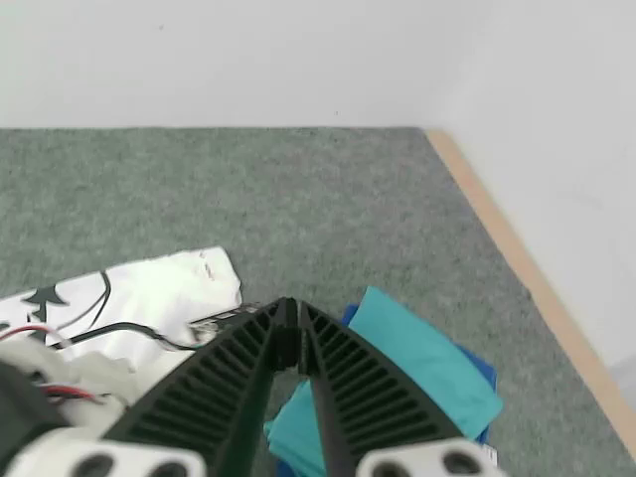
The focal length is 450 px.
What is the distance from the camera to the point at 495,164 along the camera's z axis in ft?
2.015

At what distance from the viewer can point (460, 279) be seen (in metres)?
0.511

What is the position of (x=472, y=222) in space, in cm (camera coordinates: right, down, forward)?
(18.7, -2.2, 57.6)

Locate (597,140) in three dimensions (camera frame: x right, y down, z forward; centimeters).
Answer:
(28.8, -10.5, 47.9)

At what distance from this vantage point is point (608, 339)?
510 mm

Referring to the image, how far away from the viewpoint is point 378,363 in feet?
0.335

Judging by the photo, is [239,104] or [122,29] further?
[239,104]

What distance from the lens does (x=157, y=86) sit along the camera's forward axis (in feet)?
1.664

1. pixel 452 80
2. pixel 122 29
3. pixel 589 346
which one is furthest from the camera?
pixel 452 80

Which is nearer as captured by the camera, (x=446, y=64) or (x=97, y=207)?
(x=97, y=207)

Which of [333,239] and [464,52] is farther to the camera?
[464,52]

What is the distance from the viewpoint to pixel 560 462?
406mm

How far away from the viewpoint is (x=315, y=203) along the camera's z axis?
0.534m

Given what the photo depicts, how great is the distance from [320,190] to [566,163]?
0.287 meters

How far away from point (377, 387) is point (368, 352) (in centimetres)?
1.2

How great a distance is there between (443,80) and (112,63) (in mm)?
411

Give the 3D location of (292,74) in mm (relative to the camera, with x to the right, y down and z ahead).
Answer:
(-42, -198, 539)

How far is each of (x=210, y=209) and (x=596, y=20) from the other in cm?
44.5

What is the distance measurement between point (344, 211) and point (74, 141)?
1.045 feet

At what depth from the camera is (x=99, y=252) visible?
1.415ft

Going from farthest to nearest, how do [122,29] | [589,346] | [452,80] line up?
1. [452,80]
2. [589,346]
3. [122,29]

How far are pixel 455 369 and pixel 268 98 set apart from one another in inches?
15.13

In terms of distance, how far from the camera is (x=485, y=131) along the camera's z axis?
0.618m
